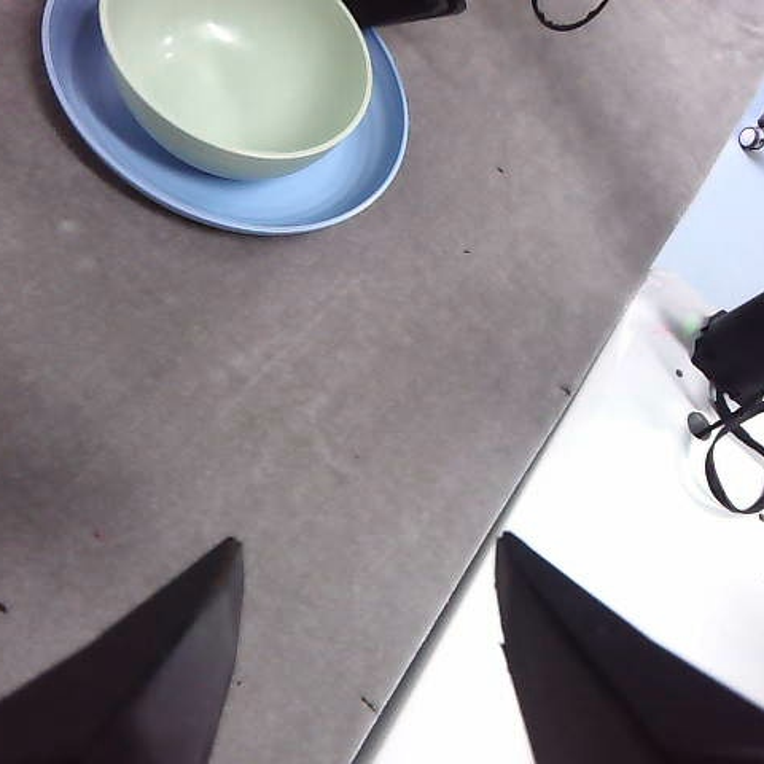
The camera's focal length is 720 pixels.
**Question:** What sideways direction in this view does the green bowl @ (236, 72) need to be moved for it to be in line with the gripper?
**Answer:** Right

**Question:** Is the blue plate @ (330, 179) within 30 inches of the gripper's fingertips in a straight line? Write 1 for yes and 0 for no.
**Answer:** 1

